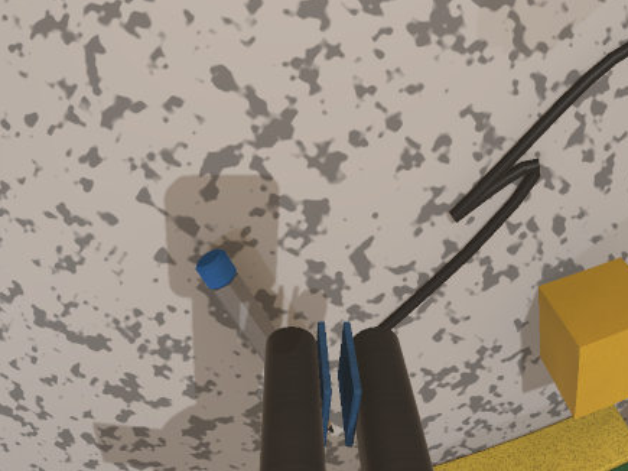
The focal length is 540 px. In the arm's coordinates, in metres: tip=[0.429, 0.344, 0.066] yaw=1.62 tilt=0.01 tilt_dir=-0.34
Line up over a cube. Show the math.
Cube: at (602, 335)
Going straight down, the gripper lands at: (314, 202)
Gap right in the picture ≈ 0.086 m
Gap up in the picture ≈ -0.027 m
Picture right, in the arm's axes = (cos(yaw), sin(yaw)) = (cos(1.62), sin(1.62)) = (-0.049, 0.999)
Picture up, in the arm's axes = (-sin(yaw), cos(yaw)) = (-0.999, -0.049)
Move = gap right · picture right + gap up · picture up = 0.086 · (-0.049, 0.999) + (-0.027) · (-0.999, -0.049) = (0.023, 0.087) m
Goal = tip + move = (0.429, 0.344) + (0.023, 0.087) = (0.452, 0.431) m
Length of the move = √(0.023² + 0.087²) = 0.090 m
Lined up to begin with (within 0.02 m)? 0.090 ≥ 0.02, so no
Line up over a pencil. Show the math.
Pencil: at (237, 299)
Going straight down, the gripper lands at: (314, 202)
Gap right in the picture ≈ -0.021 m
Gap up in the picture ≈ -0.028 m
Picture right, in the arm's axes = (cos(yaw), sin(yaw)) = (cos(1.62), sin(1.62)) = (-0.049, 0.999)
Picture up, in the arm's axes = (-sin(yaw), cos(yaw)) = (-0.999, -0.049)
Move = gap right · picture right + gap up · picture up = -0.021 · (-0.049, 0.999) + (-0.028) · (-0.999, -0.049) = (0.029, -0.020) m
Goal = tip + move = (0.429, 0.344) + (0.029, -0.020) = (0.458, 0.324) m
Length of the move = √(0.029² + (-0.020)²) = 0.035 m
Lined up to begin with (within 0.02 m)? 0.035 ≥ 0.02, so no
